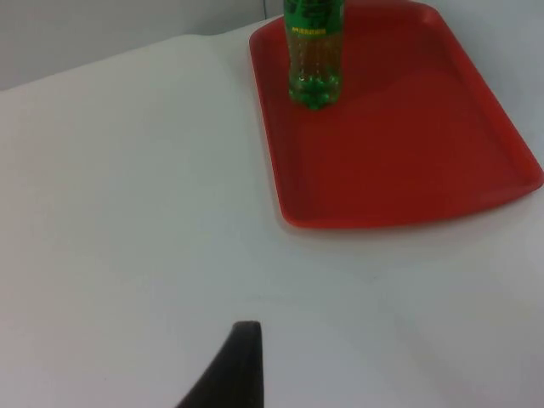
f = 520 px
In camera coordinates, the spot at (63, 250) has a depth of 508 mm.
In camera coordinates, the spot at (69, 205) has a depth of 546 mm.
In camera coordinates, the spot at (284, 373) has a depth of 411 mm.
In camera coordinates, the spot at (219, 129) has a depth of 605 mm.
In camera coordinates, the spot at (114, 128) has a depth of 620 mm.
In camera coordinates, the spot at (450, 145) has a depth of 556 mm.
